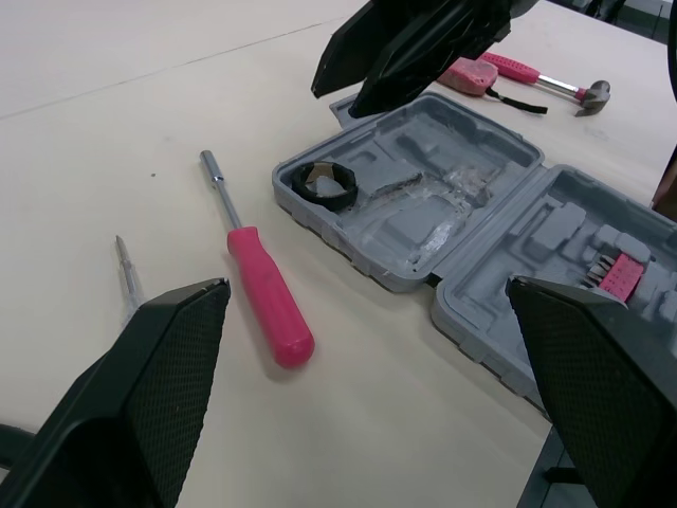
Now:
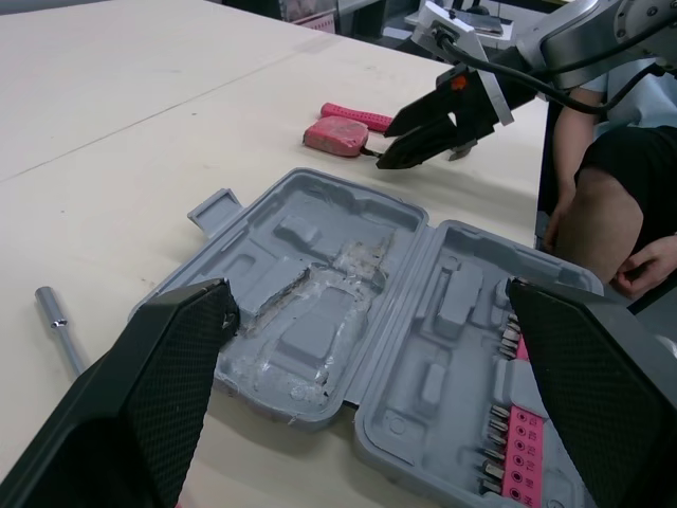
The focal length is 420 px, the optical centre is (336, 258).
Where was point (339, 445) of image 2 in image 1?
[418, 310]
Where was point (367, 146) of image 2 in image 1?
[493, 88]
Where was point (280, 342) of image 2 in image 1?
[385, 223]
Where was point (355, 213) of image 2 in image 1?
[473, 142]
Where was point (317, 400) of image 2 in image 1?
[407, 272]
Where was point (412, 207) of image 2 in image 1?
[530, 147]
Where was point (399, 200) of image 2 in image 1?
[519, 137]
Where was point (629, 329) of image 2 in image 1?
on the gripper
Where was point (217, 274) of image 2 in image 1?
[343, 161]
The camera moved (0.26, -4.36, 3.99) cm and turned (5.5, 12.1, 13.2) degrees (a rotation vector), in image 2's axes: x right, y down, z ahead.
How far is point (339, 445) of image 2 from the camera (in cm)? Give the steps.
Same point in image 1: (418, 310)
Lens distortion: small
Without the rotation = (418, 310) rotated by (-5.5, -12.1, -13.2) degrees = (344, 340)
Parallax in y = 340 − 445 = -105 px
Pixels from centre = 340 − 258 = 82 px
Depth = (focal length × move down − pixels from centre × move ahead) ÷ parallax = (420 × (-4.36) − 82 × 3.99) ÷ (-105) = (-1831.2 − 327.18) ÷ (-105) = -2158.38 ÷ (-105) = 20.6 cm
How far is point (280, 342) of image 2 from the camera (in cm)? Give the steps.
Same point in image 1: (385, 223)
Lens distortion: small
Without the rotation = (385, 223) rotated by (-5.5, -12.1, -13.2) degrees = (292, 263)
Parallax in y = 263 − 342 = -79 px
Pixels from centre = 263 − 258 = 5 px
Depth = (focal length × move down − pixels from centre × move ahead) ÷ parallax = (420 × (-4.36) − 5 × 3.99) ÷ (-79) = (-1831.2 − 19.95) ÷ (-79) = -1851.15 ÷ (-79) = 23.4 cm
